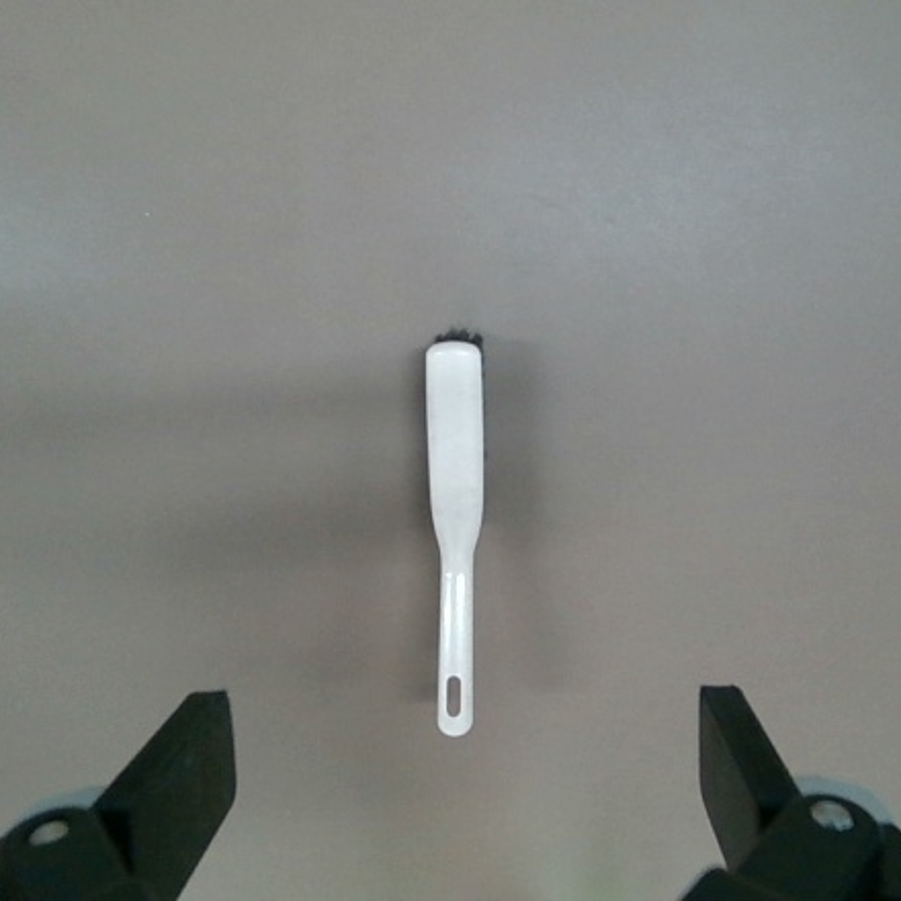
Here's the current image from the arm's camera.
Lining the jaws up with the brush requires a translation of 3.1 cm left and 5.1 cm up.
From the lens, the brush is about 55.1 cm away.
